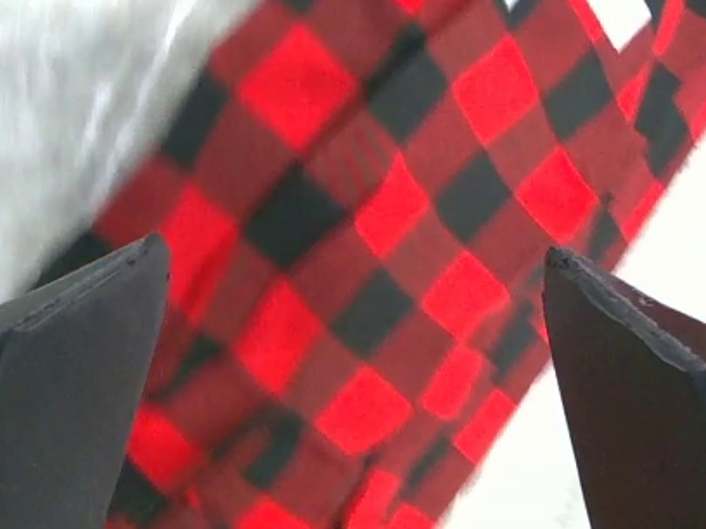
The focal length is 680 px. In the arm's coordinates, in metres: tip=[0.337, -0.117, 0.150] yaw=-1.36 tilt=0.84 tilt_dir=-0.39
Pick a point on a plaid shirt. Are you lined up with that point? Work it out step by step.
Plaid shirt: at (476, 82)
Where the gripper would land if lowered vertically: (184, 160)
Gap right in the picture: about 0.127 m
Gap up in the picture: about 0.027 m
Picture right, in the arm's axes = (cos(yaw), sin(yaw)) = (cos(-1.36), sin(-1.36)) = (0.209, -0.978)
Picture up, in the arm's axes = (-sin(yaw), cos(yaw)) = (0.978, 0.209)
Move = gap right * picture right + gap up * picture up = 0.127 * (0.209, -0.978) + 0.027 * (0.978, 0.209) = (0.053, -0.119) m
New position = tip + move = (0.337, -0.117) + (0.053, -0.119) = (0.390, -0.236) m
Distance to move = sqrt(0.053^2 + (-0.119)^2) = 0.130 m
Lined up (within 0.02 m)? 0.130 >= 0.02, so no
